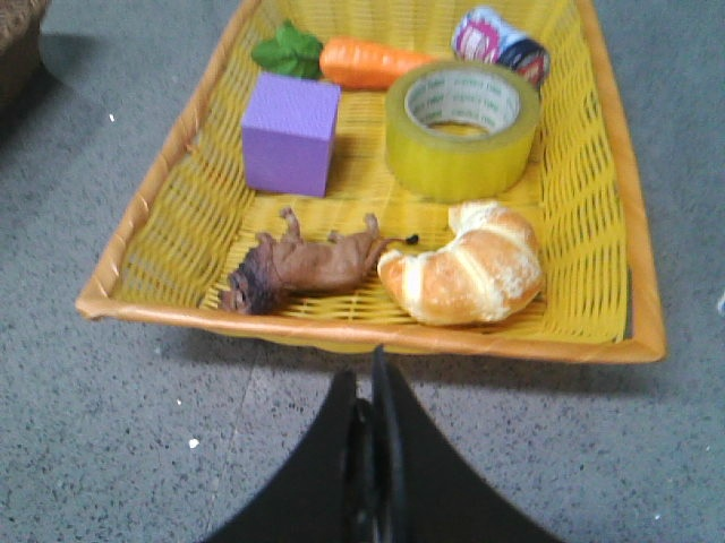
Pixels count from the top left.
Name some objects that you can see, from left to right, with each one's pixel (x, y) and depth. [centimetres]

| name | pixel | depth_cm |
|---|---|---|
| yellow basket | [194, 216] | 36.6 |
| brown lion figurine | [272, 269] | 33.0 |
| purple cube | [288, 123] | 37.2 |
| orange carrot | [350, 62] | 46.7 |
| yellow tape roll | [436, 164] | 38.2 |
| small can | [483, 35] | 46.2 |
| croissant | [491, 270] | 30.4 |

